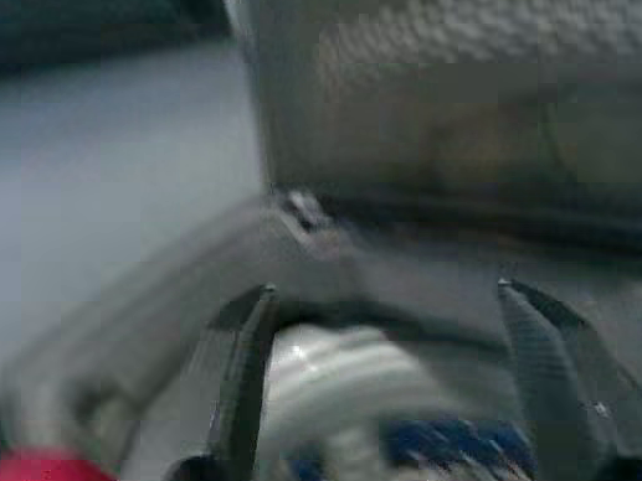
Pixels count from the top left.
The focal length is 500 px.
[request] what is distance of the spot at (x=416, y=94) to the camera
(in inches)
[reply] The spot at (x=416, y=94) has a depth from the camera of 14.6 in.
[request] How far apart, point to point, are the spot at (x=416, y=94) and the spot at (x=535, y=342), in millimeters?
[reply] In the real scene, the spot at (x=416, y=94) and the spot at (x=535, y=342) are separated by 312 mm, point to point.
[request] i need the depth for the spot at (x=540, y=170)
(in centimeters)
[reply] The spot at (x=540, y=170) sits 33.5 cm from the camera.
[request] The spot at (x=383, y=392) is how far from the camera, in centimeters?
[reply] The spot at (x=383, y=392) lies at roughly 45.9 cm from the camera.
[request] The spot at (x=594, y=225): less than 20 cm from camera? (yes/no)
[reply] No.
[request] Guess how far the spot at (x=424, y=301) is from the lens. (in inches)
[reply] In camera coordinates, the spot at (x=424, y=301) has a depth of 16.8 in.
